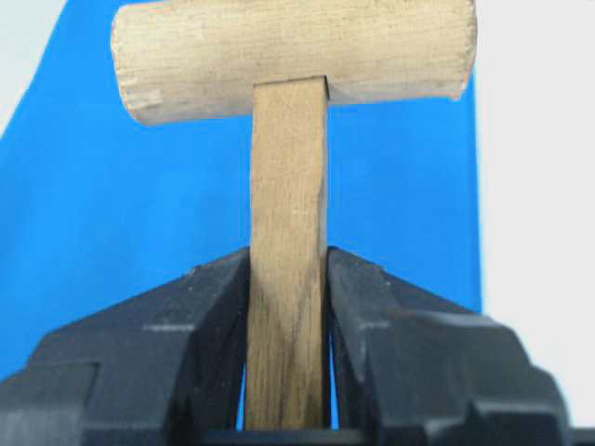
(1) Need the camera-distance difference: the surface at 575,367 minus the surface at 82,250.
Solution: Something like -5.8 cm.
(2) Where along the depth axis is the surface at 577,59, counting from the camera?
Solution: About 35.9 cm.
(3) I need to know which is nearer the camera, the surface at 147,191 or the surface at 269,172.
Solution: The surface at 269,172 is nearer.
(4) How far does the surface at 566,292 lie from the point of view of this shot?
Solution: Maybe 28.4 cm.
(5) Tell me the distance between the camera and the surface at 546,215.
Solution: 30.7 cm from the camera.
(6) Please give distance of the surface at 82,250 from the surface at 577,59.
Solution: Around 30.6 cm.
